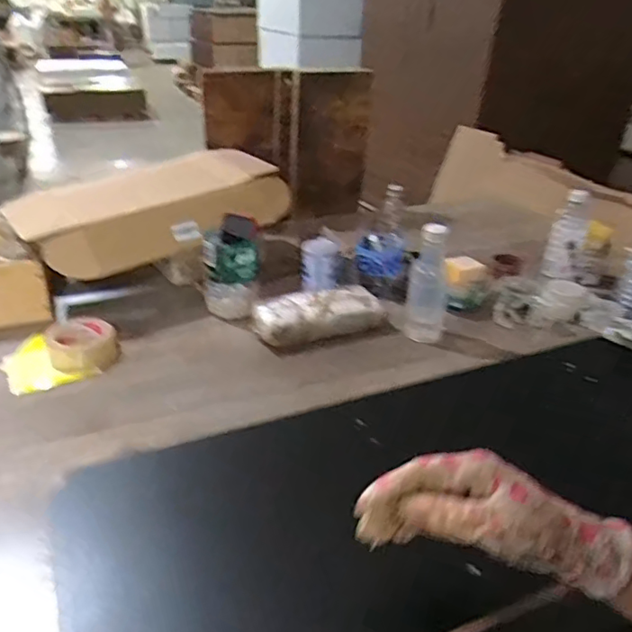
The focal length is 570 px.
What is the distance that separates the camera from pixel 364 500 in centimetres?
38.1

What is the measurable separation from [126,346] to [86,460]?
0.320 m

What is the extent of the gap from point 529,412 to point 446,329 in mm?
447

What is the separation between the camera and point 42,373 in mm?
963

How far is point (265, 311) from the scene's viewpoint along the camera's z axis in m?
1.060

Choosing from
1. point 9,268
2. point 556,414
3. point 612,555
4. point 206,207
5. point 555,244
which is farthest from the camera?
point 555,244

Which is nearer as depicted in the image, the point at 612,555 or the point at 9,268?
the point at 612,555

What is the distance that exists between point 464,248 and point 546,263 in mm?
236

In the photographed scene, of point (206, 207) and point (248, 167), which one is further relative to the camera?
point (248, 167)

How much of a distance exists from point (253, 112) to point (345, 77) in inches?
11.61

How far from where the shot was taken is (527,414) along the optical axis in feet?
2.285

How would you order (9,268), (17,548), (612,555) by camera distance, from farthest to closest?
(9,268) → (17,548) → (612,555)

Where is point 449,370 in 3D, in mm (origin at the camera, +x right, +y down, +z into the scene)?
(242, 99, 1032)

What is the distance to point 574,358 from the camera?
0.738 meters

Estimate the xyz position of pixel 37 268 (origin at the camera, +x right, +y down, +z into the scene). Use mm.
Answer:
(-508, -86, 1039)

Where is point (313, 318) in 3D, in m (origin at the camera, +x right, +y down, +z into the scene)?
(-0.004, 0.004, 1.049)

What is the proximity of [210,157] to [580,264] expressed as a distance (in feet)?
2.926

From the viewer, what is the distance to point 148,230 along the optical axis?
3.556ft

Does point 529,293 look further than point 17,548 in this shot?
Yes

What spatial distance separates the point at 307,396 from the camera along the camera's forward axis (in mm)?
959

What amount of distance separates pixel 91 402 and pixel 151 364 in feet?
0.459

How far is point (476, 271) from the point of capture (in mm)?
1192

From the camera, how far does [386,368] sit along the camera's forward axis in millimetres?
1021
